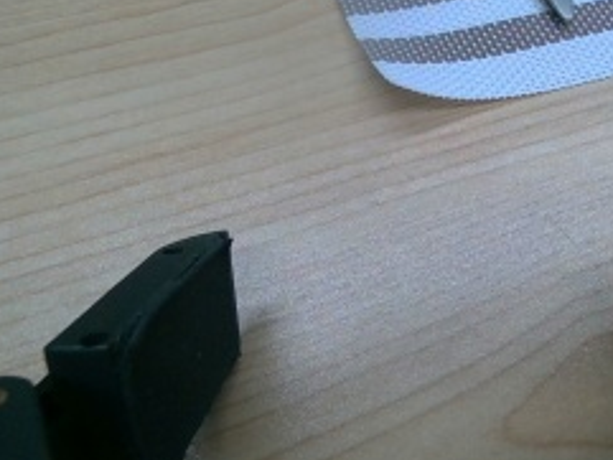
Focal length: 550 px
The surface at 34,174 is how far from the camera? Tell me briefly.
Depth: 5.2 inches.
Tell me the distance from the viewpoint to the surface at 474,433. Tell me briefly.
I'd estimate 3.7 inches.
How far off is the surface at 13,344 from whoever took this picture? Tell me briefly.
Somewhere near 4.5 inches.
